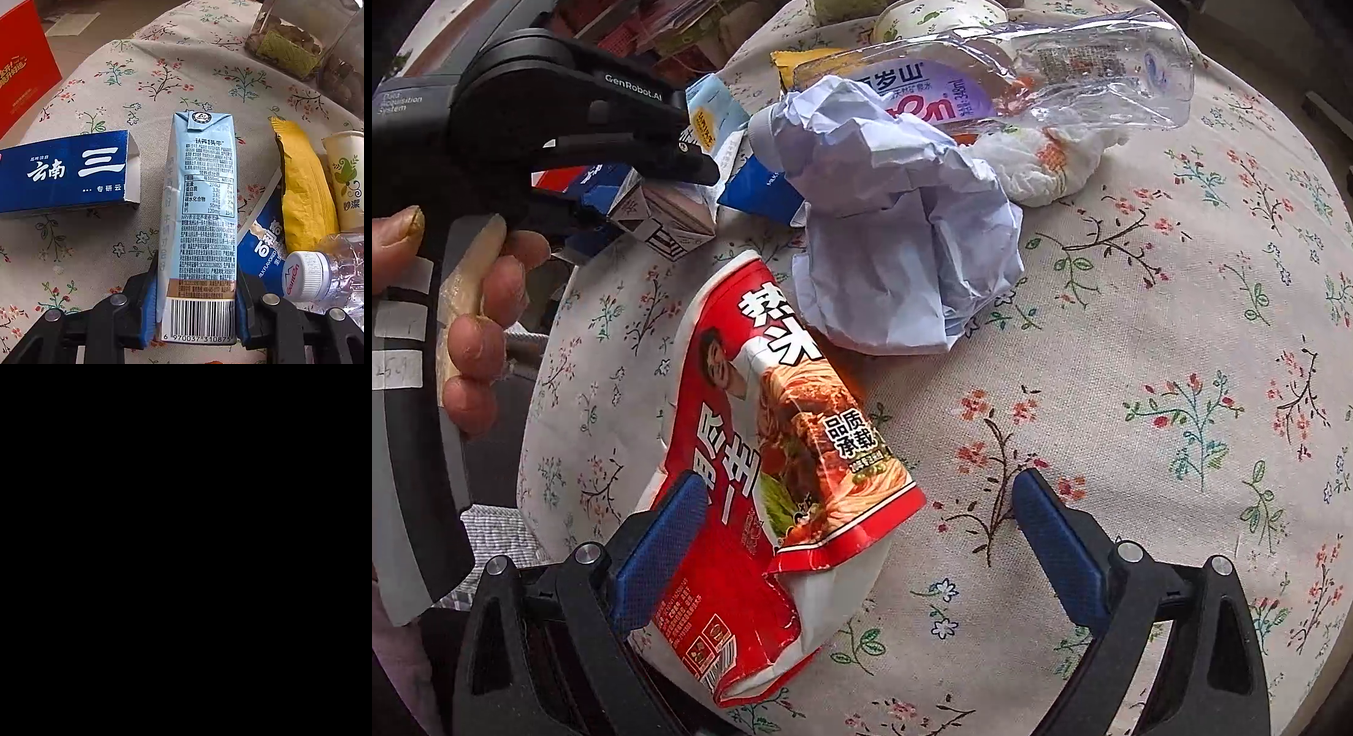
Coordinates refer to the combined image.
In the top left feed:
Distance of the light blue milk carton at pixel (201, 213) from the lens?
9.4cm

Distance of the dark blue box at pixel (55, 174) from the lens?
10.1cm

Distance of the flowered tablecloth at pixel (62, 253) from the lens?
13.9cm

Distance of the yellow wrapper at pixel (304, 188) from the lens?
13.3cm

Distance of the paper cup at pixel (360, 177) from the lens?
13.5cm

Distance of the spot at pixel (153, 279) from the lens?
8.9cm

